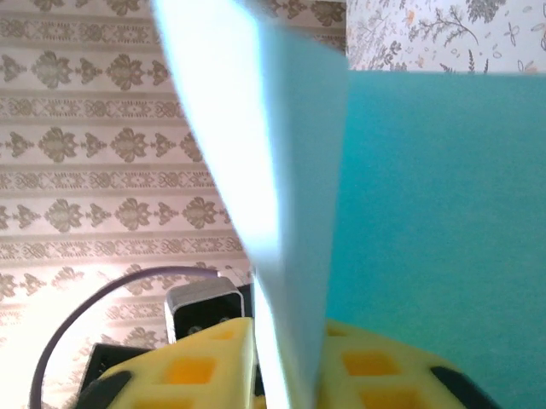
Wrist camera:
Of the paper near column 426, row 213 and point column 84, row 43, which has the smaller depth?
Going with the paper near column 426, row 213.

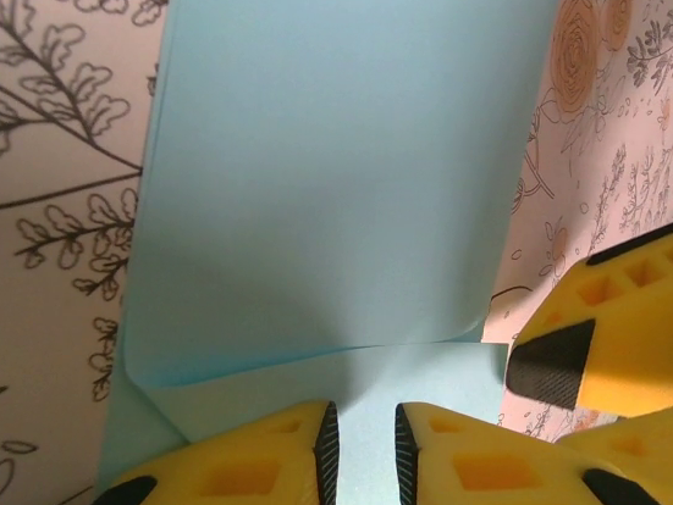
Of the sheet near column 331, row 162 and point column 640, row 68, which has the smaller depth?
Going with the sheet near column 331, row 162.

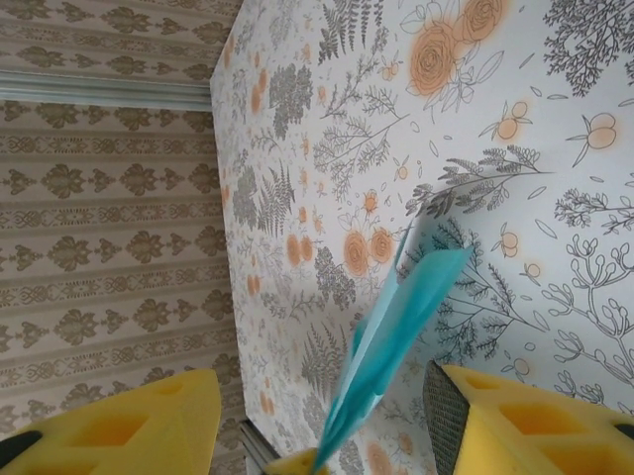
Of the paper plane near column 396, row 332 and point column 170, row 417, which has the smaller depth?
Going with point column 170, row 417.

